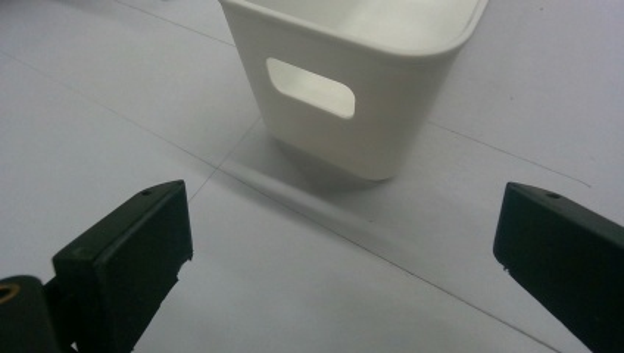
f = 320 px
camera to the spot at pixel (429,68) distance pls The depth is 9.8 cm.
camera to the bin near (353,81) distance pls The depth is 11.3 cm.
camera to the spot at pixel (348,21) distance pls The depth is 24.2 cm.
